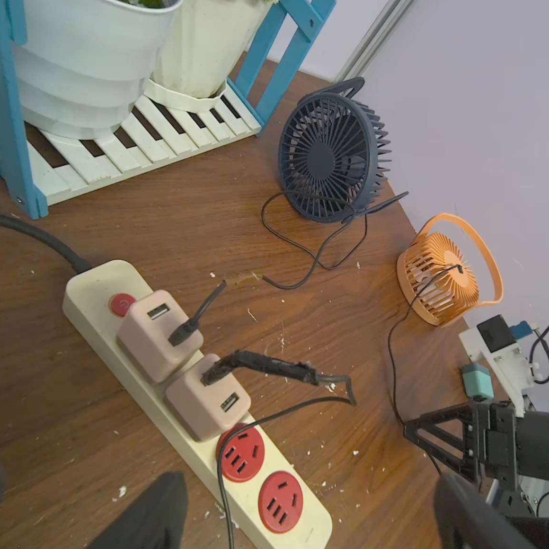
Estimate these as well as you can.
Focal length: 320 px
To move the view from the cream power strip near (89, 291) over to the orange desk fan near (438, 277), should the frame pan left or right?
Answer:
right
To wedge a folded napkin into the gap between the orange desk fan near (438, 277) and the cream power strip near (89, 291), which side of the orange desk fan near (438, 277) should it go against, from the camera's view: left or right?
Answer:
left
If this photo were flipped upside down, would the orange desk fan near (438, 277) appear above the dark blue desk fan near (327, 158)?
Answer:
yes
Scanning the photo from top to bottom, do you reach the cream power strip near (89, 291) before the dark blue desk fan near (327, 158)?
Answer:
no
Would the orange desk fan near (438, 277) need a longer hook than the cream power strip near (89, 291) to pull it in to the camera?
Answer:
yes
